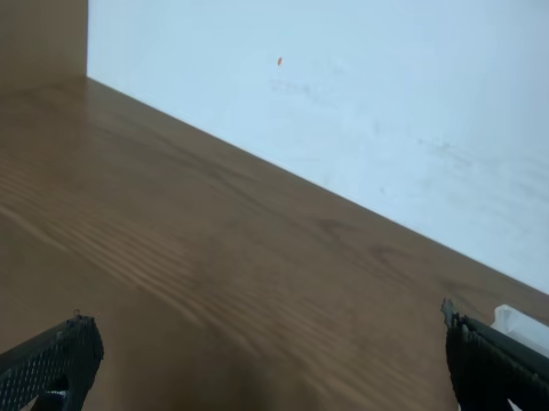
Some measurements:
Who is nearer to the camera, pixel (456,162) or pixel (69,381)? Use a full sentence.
Between pixel (456,162) and pixel (69,381), the one closer to the camera is pixel (69,381).
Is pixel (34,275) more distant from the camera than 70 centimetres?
No
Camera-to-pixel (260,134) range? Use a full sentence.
The depth of pixel (260,134) is 64.1 centimetres.
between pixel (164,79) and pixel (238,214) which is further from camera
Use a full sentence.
For pixel (164,79) versus pixel (238,214), the deeper object is pixel (164,79).
